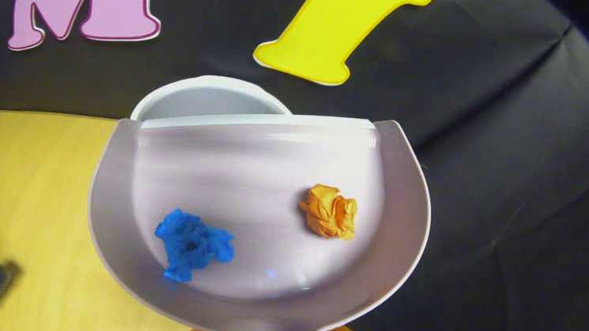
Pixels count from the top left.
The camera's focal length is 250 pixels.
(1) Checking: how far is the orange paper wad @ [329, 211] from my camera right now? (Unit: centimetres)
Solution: 16.3 centimetres.
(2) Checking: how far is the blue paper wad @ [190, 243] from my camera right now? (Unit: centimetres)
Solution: 15.9 centimetres.
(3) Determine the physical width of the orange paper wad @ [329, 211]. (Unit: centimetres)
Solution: 3.8 centimetres.
